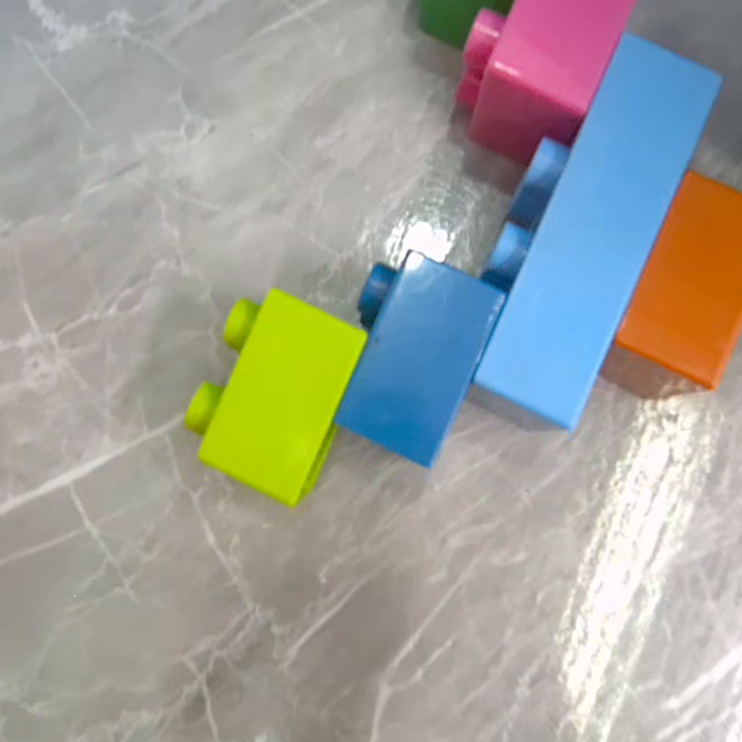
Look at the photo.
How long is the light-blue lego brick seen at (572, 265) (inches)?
close to 2.6 in
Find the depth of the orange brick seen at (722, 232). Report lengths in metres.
The orange brick seen at (722, 232) sits about 0.131 m away.
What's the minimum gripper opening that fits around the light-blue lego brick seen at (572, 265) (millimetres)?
Looks like 26 mm.
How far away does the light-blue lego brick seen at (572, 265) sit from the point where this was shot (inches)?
5.2 in or so.
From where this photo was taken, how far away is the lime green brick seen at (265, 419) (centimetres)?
13.3 cm or so.
